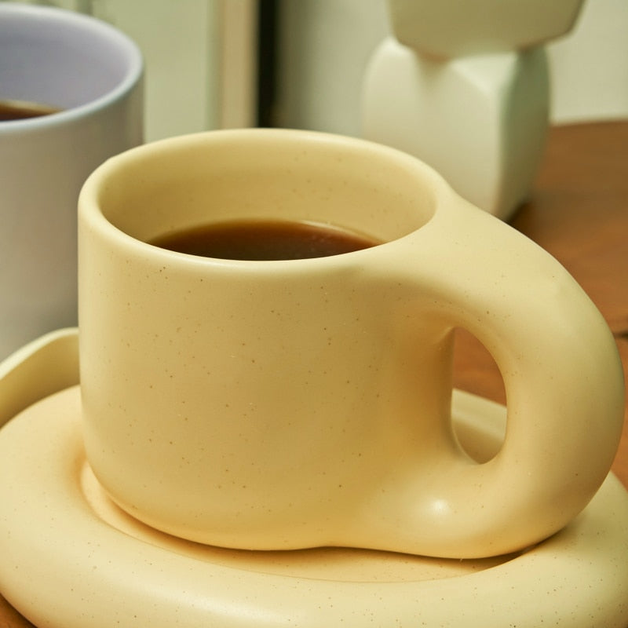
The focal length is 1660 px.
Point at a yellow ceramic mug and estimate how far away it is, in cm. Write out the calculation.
Pixel: (330, 357)
Endpoints: (79, 279), (617, 439)
Span in pixels = sqrt((617 - 79)^2 + (439 - 279)^2) = 561 px
Actual span: about 12.4 cm
Distance from the camera = focal length * actual span / span in pixels = 1660 * 12.4 / 561 = 36.7 cm
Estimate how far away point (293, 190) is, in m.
0.420
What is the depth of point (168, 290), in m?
0.356
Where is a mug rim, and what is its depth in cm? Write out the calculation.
Pixel: (245, 133)
Endpoints: (78, 199), (443, 180)
Span in pixels = sqrt((443 - 78)^2 + (199 - 180)^2) = 365 px
Actual span: about 8.6 cm
Distance from the camera = focal length * actual span / span in pixels = 1660 * 8.6 / 365 = 39.1 cm
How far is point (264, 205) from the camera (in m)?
0.421
